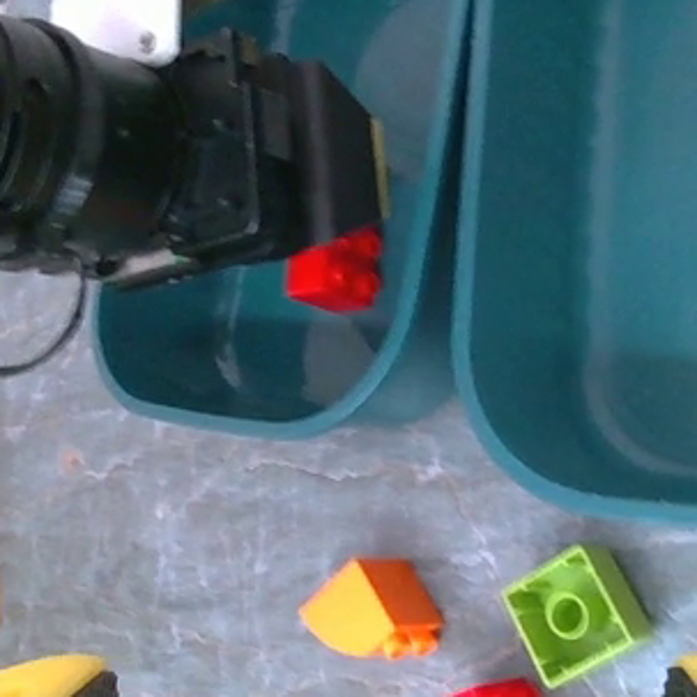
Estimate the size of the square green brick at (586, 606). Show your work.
True size: about 3.7 cm
Endpoints: (524, 640), (629, 584)
Size in the image = sqrt((629 - 524)^2 + (640 - 584)^2) = 119 px
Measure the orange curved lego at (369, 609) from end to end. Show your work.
True size: about 4.8 cm
Endpoints: (302, 609), (438, 609)
Size in the image = 438 - 302 = 136 px
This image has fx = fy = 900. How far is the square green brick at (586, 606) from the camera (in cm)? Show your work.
Depth = focal length * true size / size in the image = 900 * 3.7 / 119 = 28.0 cm
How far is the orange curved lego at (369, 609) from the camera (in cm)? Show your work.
Depth = focal length * true size / size in the image = 900 * 4.8 / 136 = 31.8 cm
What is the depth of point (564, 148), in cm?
29.7
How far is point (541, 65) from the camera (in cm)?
29.0
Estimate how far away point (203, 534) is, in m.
0.401
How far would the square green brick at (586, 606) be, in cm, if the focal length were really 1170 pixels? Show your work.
Depth = focal length * true size / size in the image = 1170 * 3.7 / 119 = 36.4 cm
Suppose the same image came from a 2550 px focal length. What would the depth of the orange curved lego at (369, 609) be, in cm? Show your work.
Depth = focal length * true size / size in the image = 2550 * 4.8 / 136 = 90.0 cm
